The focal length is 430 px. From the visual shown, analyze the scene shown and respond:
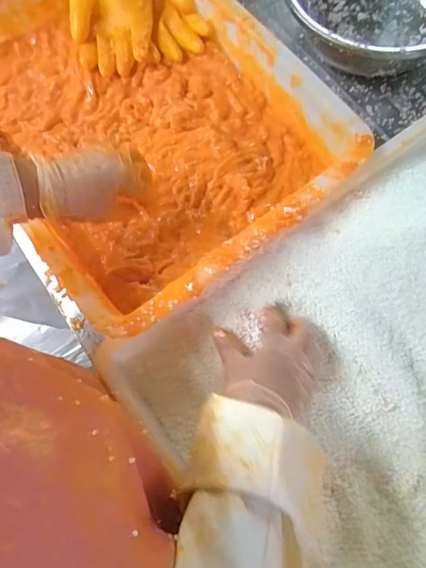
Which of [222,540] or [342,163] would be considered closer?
[222,540]

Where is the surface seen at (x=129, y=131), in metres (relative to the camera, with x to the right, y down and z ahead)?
(-0.113, -0.206, 0.585)

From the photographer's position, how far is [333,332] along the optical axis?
1.613 ft

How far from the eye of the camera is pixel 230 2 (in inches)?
22.28

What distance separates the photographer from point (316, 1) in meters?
0.724

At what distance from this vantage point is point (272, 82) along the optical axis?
57.4cm

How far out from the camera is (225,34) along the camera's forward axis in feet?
1.925

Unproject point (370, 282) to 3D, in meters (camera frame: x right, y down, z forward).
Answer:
(0.177, -0.002, 0.480)

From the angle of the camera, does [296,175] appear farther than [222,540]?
Yes

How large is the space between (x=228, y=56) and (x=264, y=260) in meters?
0.313

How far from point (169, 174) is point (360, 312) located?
286 millimetres

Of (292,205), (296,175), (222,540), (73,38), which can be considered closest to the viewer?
(222,540)

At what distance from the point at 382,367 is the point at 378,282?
9.6 centimetres

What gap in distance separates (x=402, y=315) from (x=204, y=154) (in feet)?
1.027

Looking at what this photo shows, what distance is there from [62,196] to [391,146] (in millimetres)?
381

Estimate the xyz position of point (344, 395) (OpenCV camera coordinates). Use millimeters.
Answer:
(149, 126, 488)

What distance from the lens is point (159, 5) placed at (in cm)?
62.7

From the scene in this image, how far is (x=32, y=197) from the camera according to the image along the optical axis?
38.0 cm

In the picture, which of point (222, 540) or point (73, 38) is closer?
point (222, 540)

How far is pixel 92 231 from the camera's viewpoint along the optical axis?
519mm

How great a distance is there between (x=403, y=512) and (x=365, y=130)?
0.426 m

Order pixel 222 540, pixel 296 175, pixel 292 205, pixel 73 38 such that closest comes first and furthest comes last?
pixel 222 540
pixel 292 205
pixel 296 175
pixel 73 38

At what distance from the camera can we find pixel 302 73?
524 millimetres
